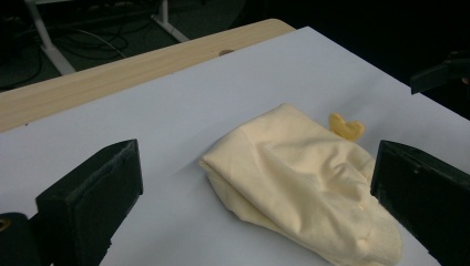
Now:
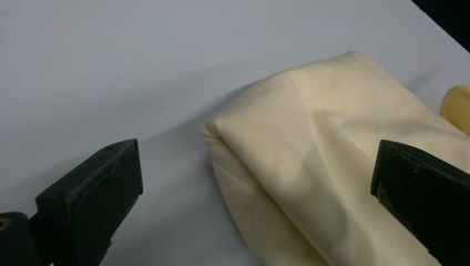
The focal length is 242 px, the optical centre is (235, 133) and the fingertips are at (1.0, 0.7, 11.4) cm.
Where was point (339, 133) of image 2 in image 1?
[269, 152]
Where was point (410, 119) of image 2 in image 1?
[312, 136]
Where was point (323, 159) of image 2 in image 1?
[257, 166]
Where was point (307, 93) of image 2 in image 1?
[251, 135]
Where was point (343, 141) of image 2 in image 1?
[270, 156]
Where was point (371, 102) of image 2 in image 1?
[290, 131]
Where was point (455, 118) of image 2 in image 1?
[337, 130]
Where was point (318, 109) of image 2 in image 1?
[259, 141]
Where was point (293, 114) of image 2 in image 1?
[241, 148]
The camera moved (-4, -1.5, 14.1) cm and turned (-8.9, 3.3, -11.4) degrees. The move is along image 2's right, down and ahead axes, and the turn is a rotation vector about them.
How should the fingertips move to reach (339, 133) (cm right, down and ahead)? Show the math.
Same point in image 1: (269, 152)
Lens distortion: small
With the camera's turn undone = (269, 152) rotated by (8.9, -3.3, 11.4) degrees = (254, 119)
Parallax in x = 254 - 339 = -85 px
Pixels from centre = 254 - 235 = 19 px
Depth = (focal length * move right - pixels from centre * move ahead) / parallax = (242 * (-4) - 19 * 14.1) / (-85) = (-968 - 267.9) / (-85) = -1235.9 / (-85) = 14.5 cm
Right of the camera = (x - centre x) * depth / focal length = (339 - 235) * 14.5 / 242 = 6.2 cm
Down from the camera = (y - centre y) * depth / focal length = (133 - 133) * 14.5 / 242 = 0.0 cm
From the fingertips = (right, down, depth) - fingertips = (6.2, 0.0, 14.5) - (1.0, 0.7, 11.4) = (5.2, -0.7, 3.1) cm
Between the fingers? no
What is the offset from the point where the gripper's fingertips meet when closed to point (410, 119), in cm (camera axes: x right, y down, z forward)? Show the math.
Same point in image 1: (312, 136)
Lens distortion: small
With the camera's turn undone = (312, 136) rotated by (8.9, -3.3, 11.4) degrees = (299, 112)
Parallax in x = 299 - 410 = -111 px
Pixels from centre = 299 - 235 = 64 px
Depth = (focal length * move right - pixels from centre * move ahead) / parallax = (242 * (-4) - 64 * 14.1) / (-111) = (-968 - 902.4) / (-111) = -1870.4 / (-111) = 16.9 cm
Right of the camera ≈ 12.5 cm
Down from the camera ≈ -1.0 cm
From the fingertips = (right, down, depth) - fingertips = (12.5, -1.0, 16.9) - (1.0, 0.7, 11.4) = (11.5, -1.7, 5.5) cm
Between the fingers? no
